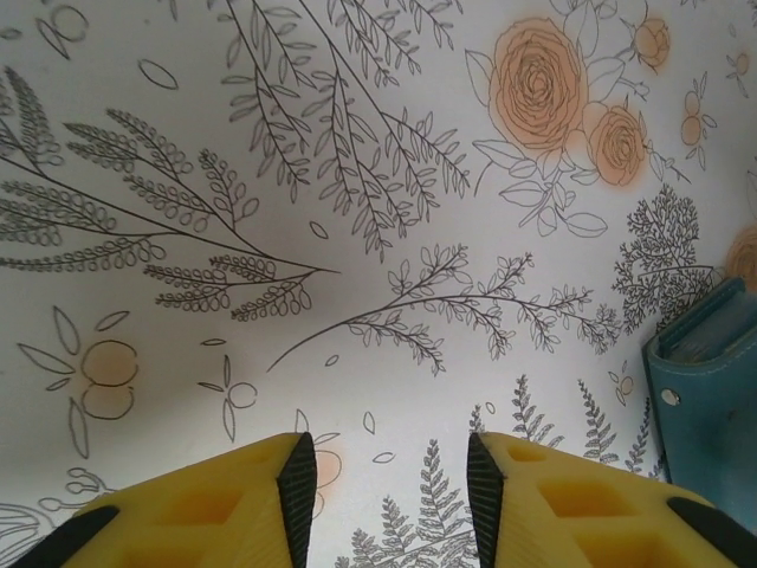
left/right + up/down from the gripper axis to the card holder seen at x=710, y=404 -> 0.117 m right / 0.039 m down
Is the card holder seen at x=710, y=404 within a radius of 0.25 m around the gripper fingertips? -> Yes
